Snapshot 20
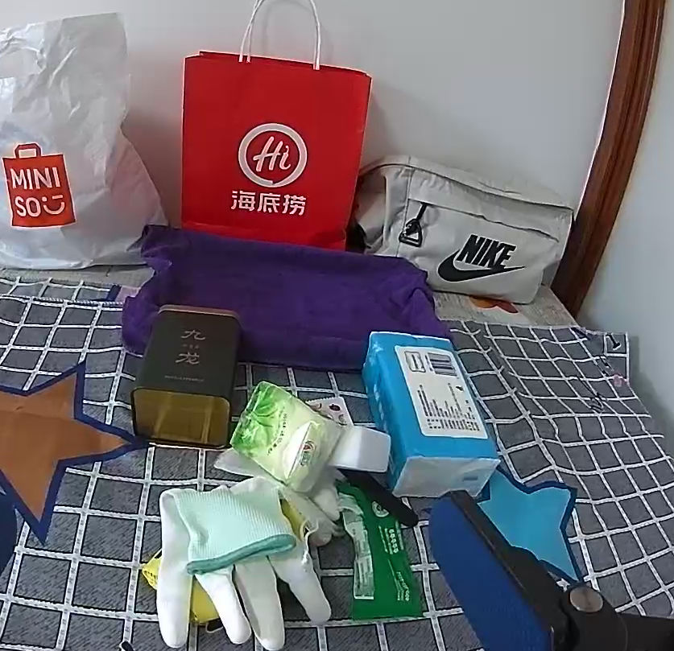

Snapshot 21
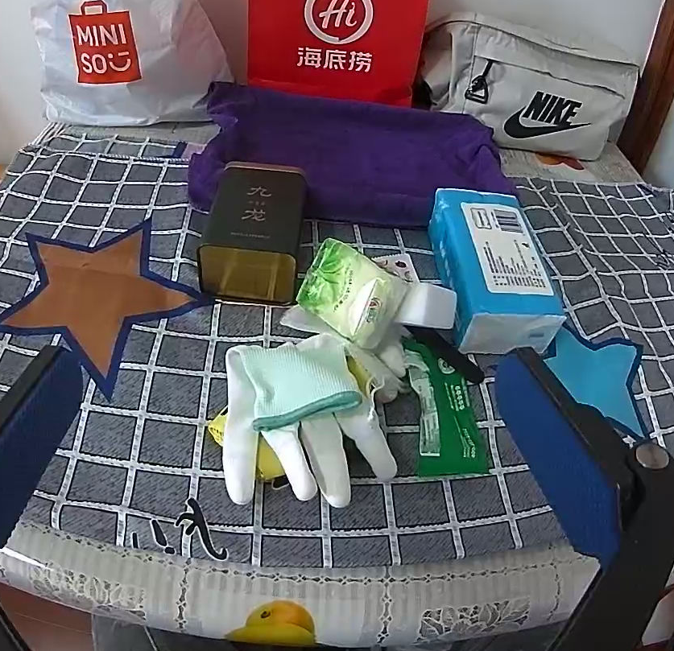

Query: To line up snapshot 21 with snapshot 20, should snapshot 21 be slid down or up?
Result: Down.
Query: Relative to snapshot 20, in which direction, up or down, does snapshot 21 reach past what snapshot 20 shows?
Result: Down.
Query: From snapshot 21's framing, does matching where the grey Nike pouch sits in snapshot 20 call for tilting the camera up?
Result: Yes.
